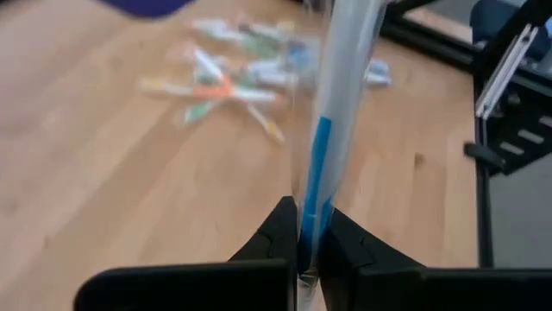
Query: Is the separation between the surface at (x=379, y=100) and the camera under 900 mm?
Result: Yes
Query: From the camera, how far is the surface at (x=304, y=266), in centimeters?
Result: 8.3
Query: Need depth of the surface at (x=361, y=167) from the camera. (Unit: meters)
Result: 0.362
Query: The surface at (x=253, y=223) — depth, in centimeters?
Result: 29.7
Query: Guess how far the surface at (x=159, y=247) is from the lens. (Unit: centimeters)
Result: 26.8
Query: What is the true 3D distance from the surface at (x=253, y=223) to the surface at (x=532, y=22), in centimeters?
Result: 51.4
